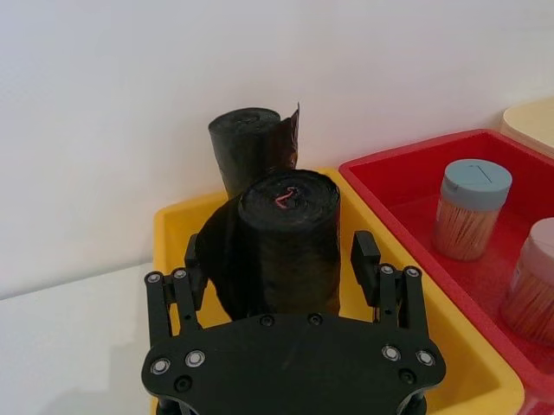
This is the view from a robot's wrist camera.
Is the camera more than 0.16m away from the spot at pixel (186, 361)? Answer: No
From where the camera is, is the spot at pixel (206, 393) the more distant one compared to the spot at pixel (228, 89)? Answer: No
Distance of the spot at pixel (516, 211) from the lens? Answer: 0.390m
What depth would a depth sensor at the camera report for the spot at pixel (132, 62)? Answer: 0.286m
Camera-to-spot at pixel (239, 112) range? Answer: 0.257m
